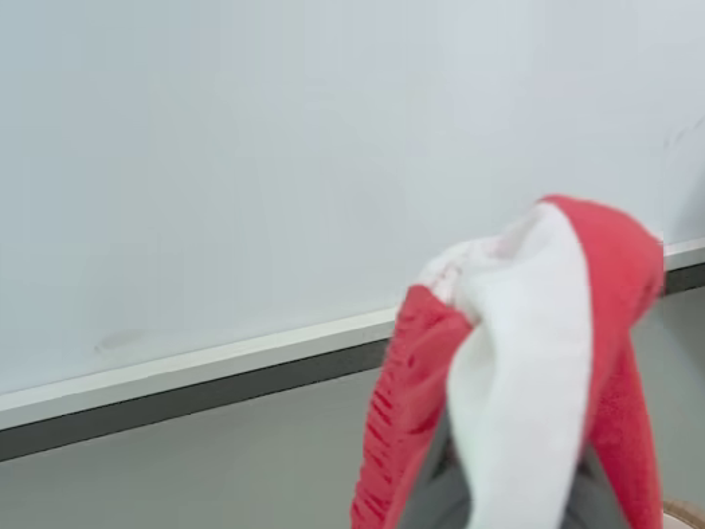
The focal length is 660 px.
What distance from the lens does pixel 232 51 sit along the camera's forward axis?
1.414 ft

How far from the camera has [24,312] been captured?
517 mm

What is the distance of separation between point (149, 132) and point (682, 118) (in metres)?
0.42

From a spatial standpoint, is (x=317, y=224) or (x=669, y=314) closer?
(x=317, y=224)

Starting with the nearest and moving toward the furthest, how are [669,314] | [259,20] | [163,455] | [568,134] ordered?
[259,20], [568,134], [163,455], [669,314]

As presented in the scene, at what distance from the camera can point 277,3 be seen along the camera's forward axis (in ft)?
1.37

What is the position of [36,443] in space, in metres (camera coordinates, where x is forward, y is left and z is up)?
(0.594, 0.258, -0.151)

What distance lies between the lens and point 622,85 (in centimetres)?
50.5

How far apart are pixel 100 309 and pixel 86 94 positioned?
6.66 inches

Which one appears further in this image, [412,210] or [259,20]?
[412,210]

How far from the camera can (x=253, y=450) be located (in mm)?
587

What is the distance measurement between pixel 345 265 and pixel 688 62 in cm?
32.5

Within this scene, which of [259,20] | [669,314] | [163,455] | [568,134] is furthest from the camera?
[669,314]

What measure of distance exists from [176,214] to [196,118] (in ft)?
0.24

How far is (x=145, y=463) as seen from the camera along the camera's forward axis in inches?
23.07

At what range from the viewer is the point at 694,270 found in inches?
26.22

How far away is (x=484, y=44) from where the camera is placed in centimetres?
46.0

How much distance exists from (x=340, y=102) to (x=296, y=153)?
1.88 inches

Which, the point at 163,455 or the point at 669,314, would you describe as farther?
the point at 669,314

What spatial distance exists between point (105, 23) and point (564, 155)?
338mm

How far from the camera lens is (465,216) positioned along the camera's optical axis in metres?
0.55

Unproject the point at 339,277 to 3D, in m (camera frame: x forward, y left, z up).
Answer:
(0.566, 0.009, -0.011)

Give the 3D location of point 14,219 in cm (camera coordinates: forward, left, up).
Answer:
(47.0, 21.1, 2.7)
